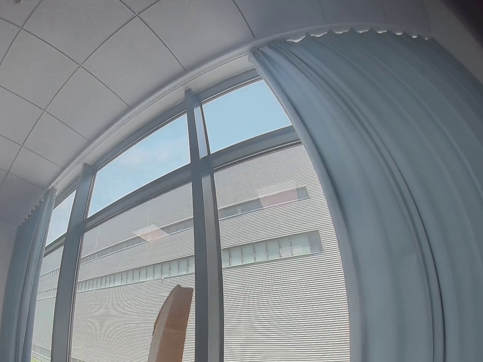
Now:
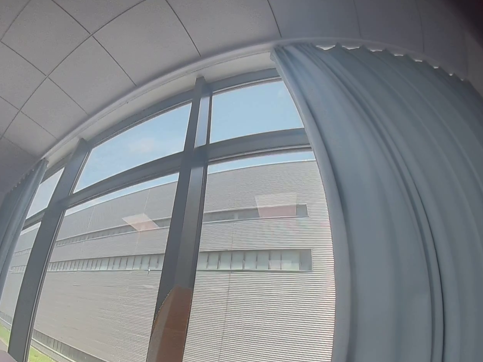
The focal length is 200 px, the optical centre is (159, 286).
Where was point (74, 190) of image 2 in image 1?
[89, 212]
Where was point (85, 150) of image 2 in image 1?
[90, 174]
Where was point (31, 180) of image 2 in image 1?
[42, 210]
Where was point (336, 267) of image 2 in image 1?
[340, 245]
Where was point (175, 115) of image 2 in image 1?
[171, 129]
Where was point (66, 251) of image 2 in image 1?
[94, 270]
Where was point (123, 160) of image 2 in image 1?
[132, 178]
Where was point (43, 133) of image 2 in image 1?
[47, 164]
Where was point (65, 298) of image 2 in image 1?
[103, 313]
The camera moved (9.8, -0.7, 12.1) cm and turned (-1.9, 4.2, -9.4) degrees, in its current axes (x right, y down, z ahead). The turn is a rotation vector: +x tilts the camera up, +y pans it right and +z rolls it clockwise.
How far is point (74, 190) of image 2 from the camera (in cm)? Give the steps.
In image 1: (89, 212)
Lens distortion: too large to triangulate
Depth by eye: about 185.3 cm
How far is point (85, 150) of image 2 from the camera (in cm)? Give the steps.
In image 1: (90, 174)
Lens distortion: too large to triangulate
Depth by eye: about 191.7 cm
